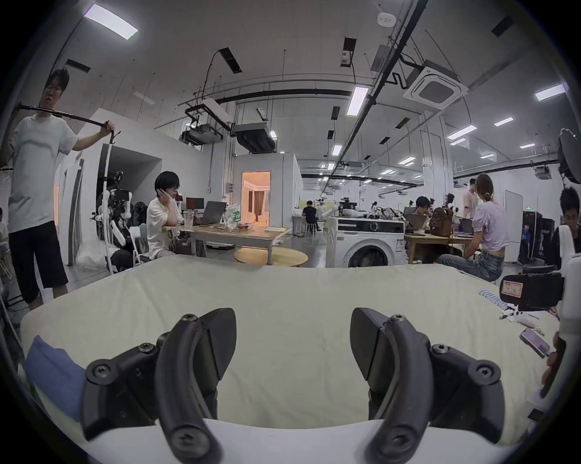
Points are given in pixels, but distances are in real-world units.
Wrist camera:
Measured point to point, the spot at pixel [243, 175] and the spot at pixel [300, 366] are 6.615 m apart.
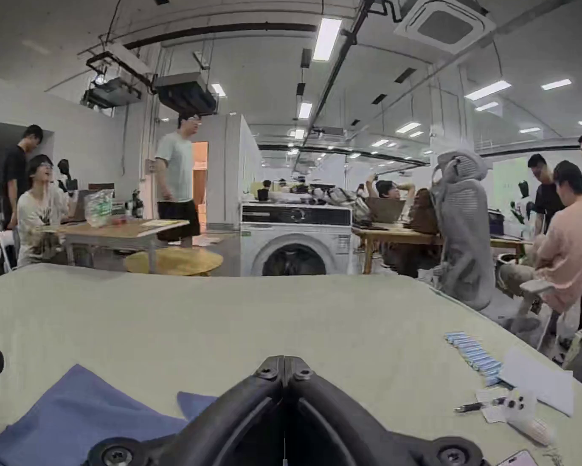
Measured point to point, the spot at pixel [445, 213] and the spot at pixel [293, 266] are 0.822 m apart.
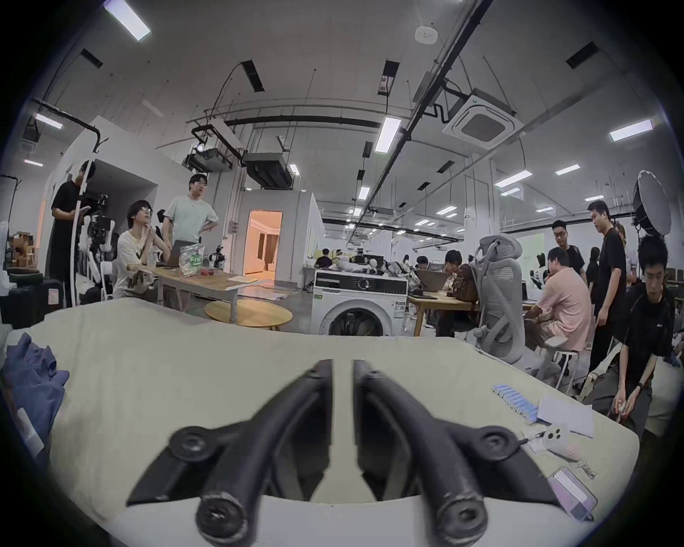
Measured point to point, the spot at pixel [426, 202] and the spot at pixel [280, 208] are 6.090 m apart.
